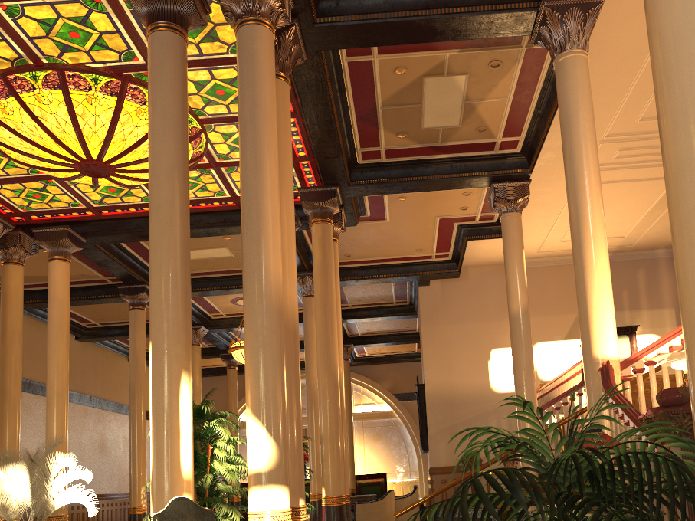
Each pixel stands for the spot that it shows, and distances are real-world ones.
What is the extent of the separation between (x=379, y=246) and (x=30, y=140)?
24.4ft

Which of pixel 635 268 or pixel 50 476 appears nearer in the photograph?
pixel 50 476

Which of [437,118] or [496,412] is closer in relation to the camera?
[437,118]

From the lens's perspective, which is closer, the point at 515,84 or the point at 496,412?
the point at 515,84

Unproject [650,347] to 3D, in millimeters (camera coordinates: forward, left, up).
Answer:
(6385, -3022, -837)

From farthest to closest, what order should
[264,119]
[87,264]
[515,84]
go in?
[87,264], [515,84], [264,119]

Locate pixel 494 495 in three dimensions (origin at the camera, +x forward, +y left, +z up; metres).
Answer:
(2.24, -0.53, -0.83)

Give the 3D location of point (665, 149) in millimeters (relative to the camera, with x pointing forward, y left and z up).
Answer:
(2500, -1172, 410)

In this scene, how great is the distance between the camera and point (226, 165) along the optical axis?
11.1m

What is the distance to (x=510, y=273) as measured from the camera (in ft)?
36.2

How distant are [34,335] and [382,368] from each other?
44.7 ft

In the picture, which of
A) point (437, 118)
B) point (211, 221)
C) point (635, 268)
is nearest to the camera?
point (437, 118)

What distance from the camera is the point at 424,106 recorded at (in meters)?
9.78

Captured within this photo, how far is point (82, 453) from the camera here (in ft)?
65.1

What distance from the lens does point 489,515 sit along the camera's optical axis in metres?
2.15

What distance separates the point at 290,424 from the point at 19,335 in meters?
7.75

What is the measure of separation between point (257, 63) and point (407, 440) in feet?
72.2

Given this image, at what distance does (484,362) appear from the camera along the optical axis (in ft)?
53.0

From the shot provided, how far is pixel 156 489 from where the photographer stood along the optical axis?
5.46 metres

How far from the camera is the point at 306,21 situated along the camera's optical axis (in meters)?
7.61

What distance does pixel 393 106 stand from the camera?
9754mm

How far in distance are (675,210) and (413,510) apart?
528 inches

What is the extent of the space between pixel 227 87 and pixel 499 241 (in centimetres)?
809
